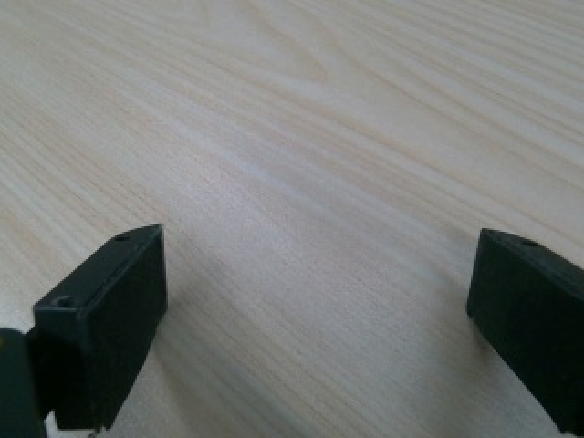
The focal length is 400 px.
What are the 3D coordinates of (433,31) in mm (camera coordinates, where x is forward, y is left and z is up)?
(159, -56, 75)

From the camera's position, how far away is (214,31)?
0.513 feet

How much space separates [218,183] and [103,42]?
83 millimetres

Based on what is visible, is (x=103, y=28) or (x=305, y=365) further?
(x=103, y=28)

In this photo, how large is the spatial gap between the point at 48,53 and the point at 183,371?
5.20 inches

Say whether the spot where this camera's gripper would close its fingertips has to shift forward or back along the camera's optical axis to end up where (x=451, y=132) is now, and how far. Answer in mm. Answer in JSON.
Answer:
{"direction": "forward", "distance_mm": 21}

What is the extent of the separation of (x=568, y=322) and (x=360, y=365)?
47 millimetres

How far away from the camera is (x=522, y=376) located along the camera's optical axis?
2.87 inches

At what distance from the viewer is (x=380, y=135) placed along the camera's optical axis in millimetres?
132

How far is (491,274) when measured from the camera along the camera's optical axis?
0.267 feet

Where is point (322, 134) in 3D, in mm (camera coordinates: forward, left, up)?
(132, -10, 28)

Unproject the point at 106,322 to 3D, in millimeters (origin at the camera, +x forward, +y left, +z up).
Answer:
(62, 29, -16)

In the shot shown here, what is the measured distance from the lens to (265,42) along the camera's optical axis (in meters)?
0.154

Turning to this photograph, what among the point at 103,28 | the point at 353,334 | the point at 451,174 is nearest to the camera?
the point at 353,334

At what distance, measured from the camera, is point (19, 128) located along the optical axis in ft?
0.426

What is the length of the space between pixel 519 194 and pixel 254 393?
0.315 ft

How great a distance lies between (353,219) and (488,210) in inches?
1.59

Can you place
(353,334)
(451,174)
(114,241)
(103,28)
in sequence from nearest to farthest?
(114,241) < (353,334) < (451,174) < (103,28)

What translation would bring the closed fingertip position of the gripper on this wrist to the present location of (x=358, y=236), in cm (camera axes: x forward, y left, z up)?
(0.1, -1.4, 0.2)

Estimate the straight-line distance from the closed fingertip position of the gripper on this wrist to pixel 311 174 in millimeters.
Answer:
23

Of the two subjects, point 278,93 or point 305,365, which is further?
point 278,93

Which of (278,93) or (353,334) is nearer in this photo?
(353,334)

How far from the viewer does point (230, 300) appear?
0.104 meters

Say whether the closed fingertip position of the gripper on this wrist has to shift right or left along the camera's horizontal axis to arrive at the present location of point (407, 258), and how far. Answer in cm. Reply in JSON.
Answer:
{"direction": "right", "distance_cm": 2.7}

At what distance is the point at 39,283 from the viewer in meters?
0.104

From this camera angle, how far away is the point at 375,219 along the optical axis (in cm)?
11.7

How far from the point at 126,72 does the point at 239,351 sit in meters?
0.110
